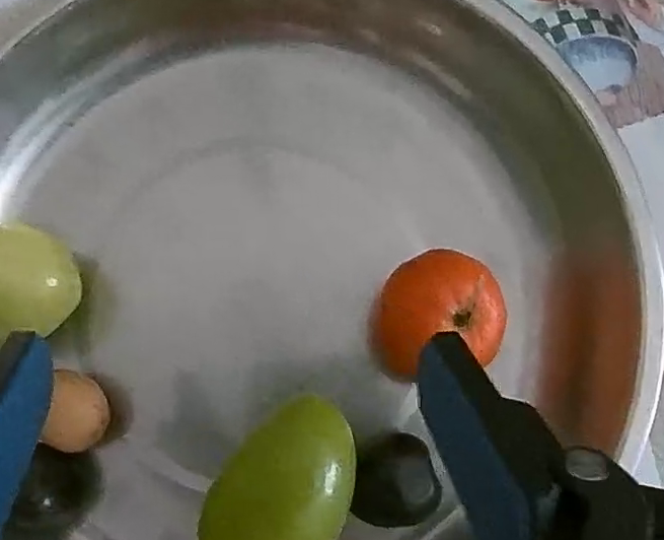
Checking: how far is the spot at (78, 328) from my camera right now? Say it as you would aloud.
nineteen centimetres

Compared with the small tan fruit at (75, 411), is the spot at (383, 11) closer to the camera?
no

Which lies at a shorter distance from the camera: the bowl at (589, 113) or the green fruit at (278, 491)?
the green fruit

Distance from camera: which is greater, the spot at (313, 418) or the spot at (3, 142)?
the spot at (3, 142)

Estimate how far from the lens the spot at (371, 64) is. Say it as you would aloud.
twenty centimetres

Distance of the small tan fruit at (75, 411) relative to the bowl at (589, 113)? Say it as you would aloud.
seventeen centimetres

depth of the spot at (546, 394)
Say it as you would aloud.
eighteen centimetres

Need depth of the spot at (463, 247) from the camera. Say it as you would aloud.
nineteen centimetres

